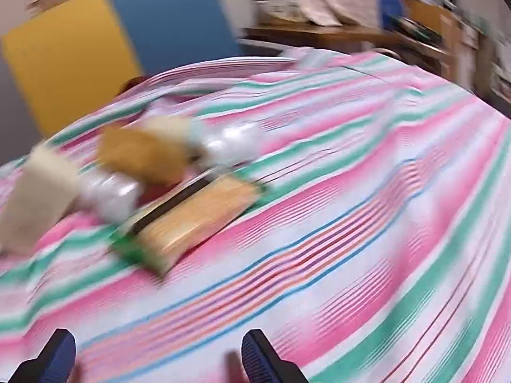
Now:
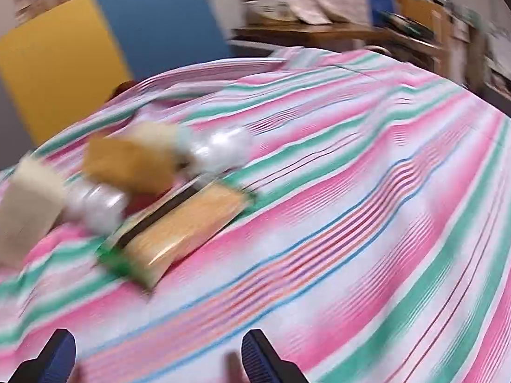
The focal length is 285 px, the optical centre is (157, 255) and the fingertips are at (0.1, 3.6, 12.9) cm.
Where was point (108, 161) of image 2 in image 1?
[123, 151]
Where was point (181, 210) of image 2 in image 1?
[192, 201]
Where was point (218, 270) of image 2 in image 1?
[229, 259]
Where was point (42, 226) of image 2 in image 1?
[53, 214]
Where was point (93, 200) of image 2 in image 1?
[105, 189]
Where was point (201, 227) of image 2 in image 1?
[212, 217]
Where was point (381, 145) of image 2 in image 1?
[389, 145]
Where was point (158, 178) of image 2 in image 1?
[170, 170]
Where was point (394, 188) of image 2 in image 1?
[400, 186]
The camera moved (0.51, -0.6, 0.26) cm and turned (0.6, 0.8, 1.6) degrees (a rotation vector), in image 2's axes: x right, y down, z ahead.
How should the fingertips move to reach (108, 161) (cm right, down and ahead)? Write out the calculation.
In image 1: (123, 151)
Lens distortion: small
Without the rotation = (123, 151) rotated by (-0.6, -0.8, -1.6) degrees = (116, 155)
Parallax in x = 116 - 108 = 8 px, too small to triangulate
Depth ≈ 20.7 cm
Right of the camera ≈ -3.7 cm
Down from the camera ≈ -7.1 cm
Offset = (right, down, depth) - fingertips = (-3.7, -7.1, 20.7) - (0.1, 3.6, 12.9) = (-3.8, -10.7, 7.8) cm
Would the fingertips close on that exact spot? no
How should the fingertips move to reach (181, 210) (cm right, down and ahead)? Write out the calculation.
In image 1: (192, 201)
Lens distortion: small
Without the rotation = (192, 201) rotated by (-0.6, -0.8, -1.6) degrees = (186, 203)
Parallax in y = 203 - 210 = -7 px, too small to triangulate
Depth ≈ 19.0 cm
Right of the camera = (x - centre x) · depth / focal length = (181 - 157) · 19.0 / 285 = 1.6 cm
Down from the camera = (y - centre y) · depth / focal length = (210 - 255) · 19.0 / 285 = -3.0 cm
Offset = (right, down, depth) - fingertips = (1.6, -3.0, 19.0) - (0.1, 3.6, 12.9) = (1.5, -6.6, 6.1) cm
Would the fingertips close on that exact spot? no
